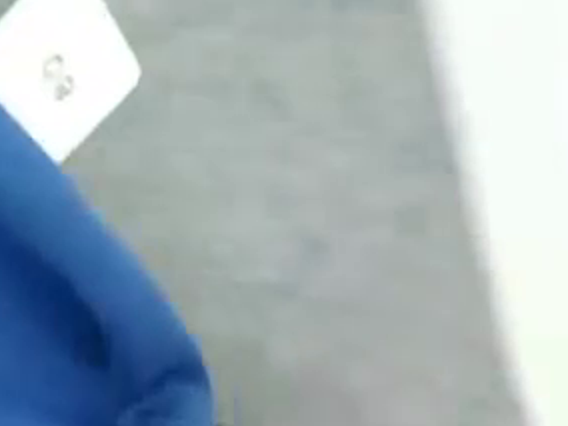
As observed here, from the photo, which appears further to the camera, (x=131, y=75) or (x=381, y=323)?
(x=381, y=323)

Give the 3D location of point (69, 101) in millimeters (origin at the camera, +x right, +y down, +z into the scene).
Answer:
(-66, -34, 278)

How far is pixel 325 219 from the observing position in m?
0.333

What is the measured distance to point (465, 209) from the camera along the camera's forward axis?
0.375m

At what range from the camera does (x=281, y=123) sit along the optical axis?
12.72 inches

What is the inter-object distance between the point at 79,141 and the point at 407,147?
0.445 ft

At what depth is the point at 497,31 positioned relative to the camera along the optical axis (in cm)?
37.3

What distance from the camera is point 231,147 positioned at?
0.311m

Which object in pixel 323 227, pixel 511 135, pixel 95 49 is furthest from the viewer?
pixel 511 135

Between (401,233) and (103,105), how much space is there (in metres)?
0.130

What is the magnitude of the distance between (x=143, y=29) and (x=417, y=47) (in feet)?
0.388

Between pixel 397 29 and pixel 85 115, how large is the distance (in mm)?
134

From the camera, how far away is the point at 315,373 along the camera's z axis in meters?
0.328

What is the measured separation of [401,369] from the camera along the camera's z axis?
0.352m

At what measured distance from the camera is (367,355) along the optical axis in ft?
1.125

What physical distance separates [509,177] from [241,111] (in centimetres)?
13.5

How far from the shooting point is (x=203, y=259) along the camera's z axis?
0.994 ft

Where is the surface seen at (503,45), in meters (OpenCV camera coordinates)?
(0.087, -0.067, 0.373)

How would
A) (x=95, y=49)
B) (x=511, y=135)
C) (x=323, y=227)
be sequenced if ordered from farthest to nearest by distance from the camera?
(x=511, y=135), (x=323, y=227), (x=95, y=49)

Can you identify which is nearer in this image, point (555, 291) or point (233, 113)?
point (233, 113)

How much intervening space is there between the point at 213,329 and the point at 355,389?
2.67 inches

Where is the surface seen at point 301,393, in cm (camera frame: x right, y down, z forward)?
(0.6, 6.6, 32.4)
